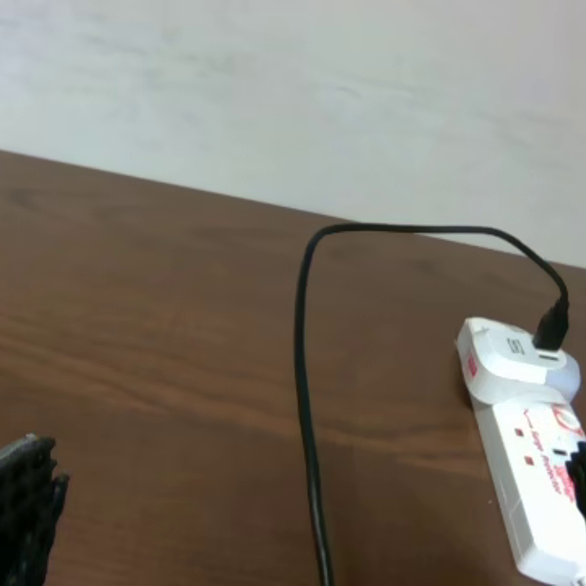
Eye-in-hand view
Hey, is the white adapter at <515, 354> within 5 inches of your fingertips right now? no
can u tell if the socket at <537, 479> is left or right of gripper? right
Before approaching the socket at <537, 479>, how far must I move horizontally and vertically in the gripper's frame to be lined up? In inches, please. right 5 inches, down 6 inches
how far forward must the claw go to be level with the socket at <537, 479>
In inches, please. 6 inches
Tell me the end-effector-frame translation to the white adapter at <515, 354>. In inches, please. right 5 inches, down 4 inches, forward 9 inches
